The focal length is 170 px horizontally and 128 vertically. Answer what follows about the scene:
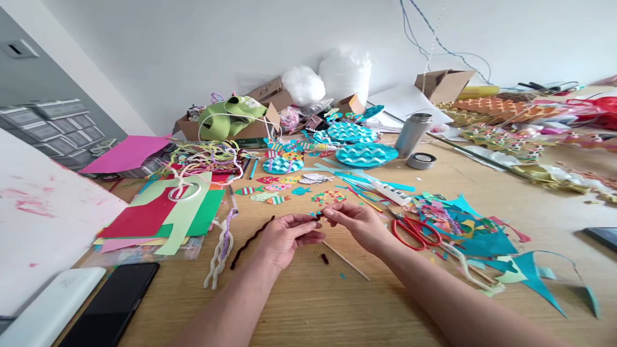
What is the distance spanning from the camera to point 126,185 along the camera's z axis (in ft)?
1.645

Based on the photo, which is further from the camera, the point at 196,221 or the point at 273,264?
the point at 196,221

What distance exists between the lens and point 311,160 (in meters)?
0.612

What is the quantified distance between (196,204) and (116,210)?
0.651ft

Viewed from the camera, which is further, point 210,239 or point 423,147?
point 423,147

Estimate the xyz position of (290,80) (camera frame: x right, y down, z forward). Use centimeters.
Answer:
(-9.7, -63.5, 84.6)

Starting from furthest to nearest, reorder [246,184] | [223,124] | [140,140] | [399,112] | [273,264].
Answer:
[399,112] → [140,140] → [246,184] → [223,124] → [273,264]

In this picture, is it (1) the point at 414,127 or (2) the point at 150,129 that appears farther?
(2) the point at 150,129

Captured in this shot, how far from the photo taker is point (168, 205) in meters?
0.430

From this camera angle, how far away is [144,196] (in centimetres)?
45.9

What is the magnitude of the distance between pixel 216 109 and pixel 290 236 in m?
0.476

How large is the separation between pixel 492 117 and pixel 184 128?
1.202 meters

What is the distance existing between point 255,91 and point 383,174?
36.05 inches

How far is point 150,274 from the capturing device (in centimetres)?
29.7

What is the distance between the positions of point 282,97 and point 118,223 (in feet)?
2.802

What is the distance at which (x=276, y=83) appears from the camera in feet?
2.832

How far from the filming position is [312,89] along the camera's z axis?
0.874 metres

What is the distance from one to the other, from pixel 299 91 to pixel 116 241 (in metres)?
0.950

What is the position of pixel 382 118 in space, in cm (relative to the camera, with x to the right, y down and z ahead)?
(33.5, -33.9, 83.4)

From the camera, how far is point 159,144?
56.8 cm

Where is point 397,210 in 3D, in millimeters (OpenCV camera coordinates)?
(199, 110, 434)

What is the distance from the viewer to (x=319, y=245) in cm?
35.7

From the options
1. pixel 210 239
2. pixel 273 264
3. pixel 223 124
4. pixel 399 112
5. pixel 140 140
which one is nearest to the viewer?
pixel 273 264
